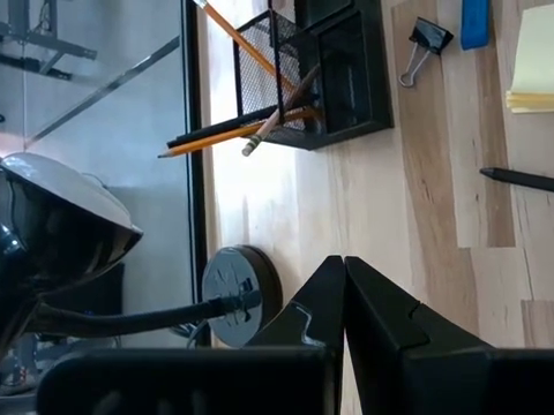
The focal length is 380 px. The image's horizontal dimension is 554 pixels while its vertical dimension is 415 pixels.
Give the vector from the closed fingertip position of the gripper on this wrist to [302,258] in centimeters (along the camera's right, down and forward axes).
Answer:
(0.9, 3.8, 31.6)

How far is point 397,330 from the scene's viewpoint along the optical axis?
0.202ft

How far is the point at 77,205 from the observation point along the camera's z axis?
24.8cm

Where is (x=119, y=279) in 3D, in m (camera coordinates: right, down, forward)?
(-1.164, 0.539, 2.906)

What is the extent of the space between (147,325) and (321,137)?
27.9 centimetres

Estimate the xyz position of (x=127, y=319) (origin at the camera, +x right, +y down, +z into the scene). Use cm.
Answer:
(-15.7, 12.0, 41.2)

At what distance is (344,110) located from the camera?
372 millimetres

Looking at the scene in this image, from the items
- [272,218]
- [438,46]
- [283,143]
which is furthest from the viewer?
[272,218]

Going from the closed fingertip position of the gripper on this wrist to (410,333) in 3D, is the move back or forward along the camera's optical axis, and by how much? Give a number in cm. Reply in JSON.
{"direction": "back", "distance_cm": 4.8}

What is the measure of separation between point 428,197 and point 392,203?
36 millimetres

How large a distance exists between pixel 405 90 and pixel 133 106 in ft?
9.013

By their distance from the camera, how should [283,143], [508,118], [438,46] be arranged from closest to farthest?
[508,118], [438,46], [283,143]

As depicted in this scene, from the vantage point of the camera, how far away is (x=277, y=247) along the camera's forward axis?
45.5cm

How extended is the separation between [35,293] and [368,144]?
0.300 m

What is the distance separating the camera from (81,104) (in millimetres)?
3489

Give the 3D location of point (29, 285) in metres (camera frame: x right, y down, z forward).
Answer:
(-0.170, 0.054, 0.275)

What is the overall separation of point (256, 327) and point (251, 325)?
0.035 feet

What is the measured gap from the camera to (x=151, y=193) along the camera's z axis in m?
2.563

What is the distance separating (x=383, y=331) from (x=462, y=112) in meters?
0.287

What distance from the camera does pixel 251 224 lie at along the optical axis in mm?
491

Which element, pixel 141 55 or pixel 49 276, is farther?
pixel 141 55

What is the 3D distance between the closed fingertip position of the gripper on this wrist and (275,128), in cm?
22.3

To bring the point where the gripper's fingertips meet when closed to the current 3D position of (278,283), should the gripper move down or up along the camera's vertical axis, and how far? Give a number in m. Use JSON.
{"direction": "down", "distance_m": 0.071}

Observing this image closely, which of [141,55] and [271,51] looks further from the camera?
[141,55]

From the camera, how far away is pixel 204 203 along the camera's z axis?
56.6 cm

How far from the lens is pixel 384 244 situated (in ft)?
1.139

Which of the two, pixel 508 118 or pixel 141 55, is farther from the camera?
pixel 141 55
